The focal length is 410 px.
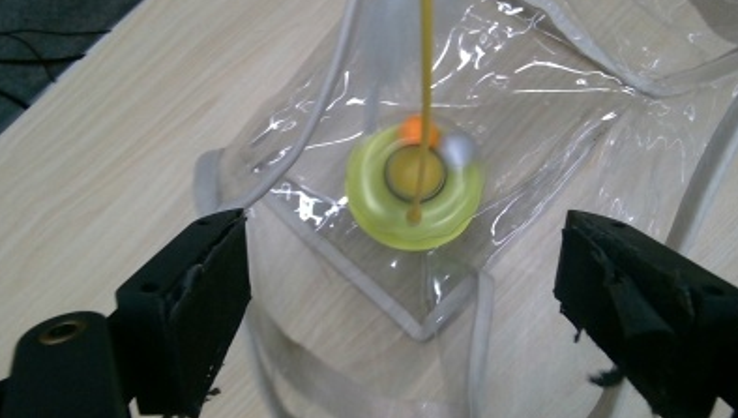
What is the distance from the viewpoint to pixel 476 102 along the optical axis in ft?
1.01

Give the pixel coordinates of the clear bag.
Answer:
[549, 100]

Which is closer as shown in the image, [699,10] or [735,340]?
[735,340]

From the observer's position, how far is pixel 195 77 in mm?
328

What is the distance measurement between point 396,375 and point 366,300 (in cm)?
5.6

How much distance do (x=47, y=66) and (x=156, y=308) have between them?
1350mm

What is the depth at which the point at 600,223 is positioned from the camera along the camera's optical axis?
0.09 meters

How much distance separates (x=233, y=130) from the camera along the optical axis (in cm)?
31.9

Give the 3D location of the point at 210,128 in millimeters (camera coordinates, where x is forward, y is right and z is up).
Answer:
(321, -126, 64)

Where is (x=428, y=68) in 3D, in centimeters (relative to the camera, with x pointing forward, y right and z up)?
(31.2, 4.5, 10.8)

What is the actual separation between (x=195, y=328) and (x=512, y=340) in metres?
0.26

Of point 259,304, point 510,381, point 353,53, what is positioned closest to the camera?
point 510,381

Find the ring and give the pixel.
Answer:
[416,188]

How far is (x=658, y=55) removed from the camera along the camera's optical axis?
30.5cm

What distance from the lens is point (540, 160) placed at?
0.974 feet

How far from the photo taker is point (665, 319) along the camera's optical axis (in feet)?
0.22

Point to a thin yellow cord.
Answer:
[426,79]

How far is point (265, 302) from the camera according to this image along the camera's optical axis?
0.30m

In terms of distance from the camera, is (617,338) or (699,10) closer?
(617,338)

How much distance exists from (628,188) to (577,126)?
0.06m

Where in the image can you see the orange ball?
(418, 132)
